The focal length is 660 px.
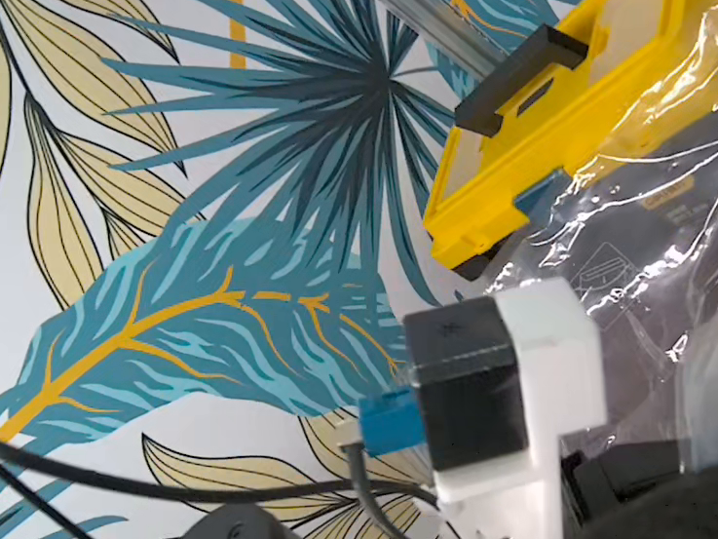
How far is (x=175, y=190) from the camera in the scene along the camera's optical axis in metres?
0.708

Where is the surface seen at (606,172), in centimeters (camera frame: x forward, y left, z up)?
(49.9, -19.4, 6.9)

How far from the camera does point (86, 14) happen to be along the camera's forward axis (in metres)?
0.695

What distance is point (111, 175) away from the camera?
69.0 cm

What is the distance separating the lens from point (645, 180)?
0.478m

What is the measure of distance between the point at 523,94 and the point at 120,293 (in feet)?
1.386

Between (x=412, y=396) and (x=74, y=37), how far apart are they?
63.0 centimetres

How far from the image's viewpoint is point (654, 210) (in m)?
0.479

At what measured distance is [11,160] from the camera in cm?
66.4

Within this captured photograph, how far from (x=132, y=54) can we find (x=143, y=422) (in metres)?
0.332

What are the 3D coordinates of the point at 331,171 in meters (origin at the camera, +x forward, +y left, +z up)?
(0.763, 0.023, 0.096)

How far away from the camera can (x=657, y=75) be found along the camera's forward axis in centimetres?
44.6

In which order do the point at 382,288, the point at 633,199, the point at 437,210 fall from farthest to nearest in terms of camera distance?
the point at 382,288 → the point at 437,210 → the point at 633,199

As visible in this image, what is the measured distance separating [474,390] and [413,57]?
2.298 ft

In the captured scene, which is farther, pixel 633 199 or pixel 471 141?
pixel 471 141

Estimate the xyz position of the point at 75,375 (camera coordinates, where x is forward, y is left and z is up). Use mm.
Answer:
(666, 262, -100)

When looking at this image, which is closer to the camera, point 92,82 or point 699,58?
point 699,58

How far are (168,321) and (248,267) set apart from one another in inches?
3.75

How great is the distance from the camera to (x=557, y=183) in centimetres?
54.1

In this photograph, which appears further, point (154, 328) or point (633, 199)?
point (154, 328)

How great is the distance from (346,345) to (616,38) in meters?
0.409

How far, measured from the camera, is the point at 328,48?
77.3cm

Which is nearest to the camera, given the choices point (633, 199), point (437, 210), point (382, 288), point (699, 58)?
point (699, 58)
